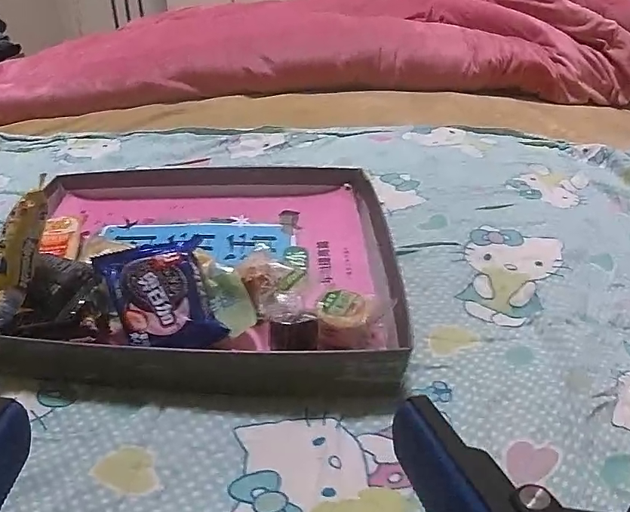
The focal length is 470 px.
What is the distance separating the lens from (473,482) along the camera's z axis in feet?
0.265

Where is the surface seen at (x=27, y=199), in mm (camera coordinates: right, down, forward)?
(-167, -35, 233)

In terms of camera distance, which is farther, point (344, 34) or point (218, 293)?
point (344, 34)

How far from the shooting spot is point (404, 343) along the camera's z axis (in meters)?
0.262

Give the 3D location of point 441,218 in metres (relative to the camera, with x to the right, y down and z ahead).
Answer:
(0.115, -0.034, 0.409)

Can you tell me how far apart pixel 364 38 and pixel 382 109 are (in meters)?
0.184

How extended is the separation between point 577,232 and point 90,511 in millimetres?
446

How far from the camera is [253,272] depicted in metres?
0.295

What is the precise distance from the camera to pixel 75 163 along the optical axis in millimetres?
500

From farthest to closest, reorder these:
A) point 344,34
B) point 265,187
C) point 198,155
point 344,34 → point 198,155 → point 265,187

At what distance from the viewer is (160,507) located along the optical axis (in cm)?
19.4

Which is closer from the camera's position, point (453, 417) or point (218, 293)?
point (453, 417)

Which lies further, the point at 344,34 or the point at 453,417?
the point at 344,34

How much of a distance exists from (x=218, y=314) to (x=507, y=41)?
850mm

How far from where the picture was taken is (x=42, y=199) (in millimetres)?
237

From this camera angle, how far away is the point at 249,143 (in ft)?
1.788

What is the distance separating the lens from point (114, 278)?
10.31 inches

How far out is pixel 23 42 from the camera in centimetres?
232.1

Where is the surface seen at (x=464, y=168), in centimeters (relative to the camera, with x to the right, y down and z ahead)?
(16.9, -9.5, 49.3)

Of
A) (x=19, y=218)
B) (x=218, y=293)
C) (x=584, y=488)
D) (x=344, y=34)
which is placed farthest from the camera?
(x=344, y=34)

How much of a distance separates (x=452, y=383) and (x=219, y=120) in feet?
1.579

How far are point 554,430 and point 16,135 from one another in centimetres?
74.7

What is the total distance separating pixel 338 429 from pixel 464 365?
0.091 m
